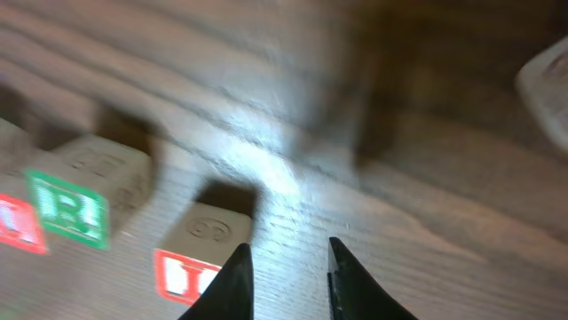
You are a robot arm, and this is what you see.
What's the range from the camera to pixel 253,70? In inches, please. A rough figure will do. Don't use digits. Four inches.
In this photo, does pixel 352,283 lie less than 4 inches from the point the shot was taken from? Yes.
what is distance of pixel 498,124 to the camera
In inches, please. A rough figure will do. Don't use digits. Four inches.
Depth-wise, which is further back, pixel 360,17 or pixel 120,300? Pixel 120,300.
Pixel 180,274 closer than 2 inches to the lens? No.
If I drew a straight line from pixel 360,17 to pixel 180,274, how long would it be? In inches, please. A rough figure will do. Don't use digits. Five inches.
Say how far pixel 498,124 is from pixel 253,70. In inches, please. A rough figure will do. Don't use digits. Three inches.
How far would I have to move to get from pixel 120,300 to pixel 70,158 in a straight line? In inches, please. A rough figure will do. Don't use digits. Five inches.
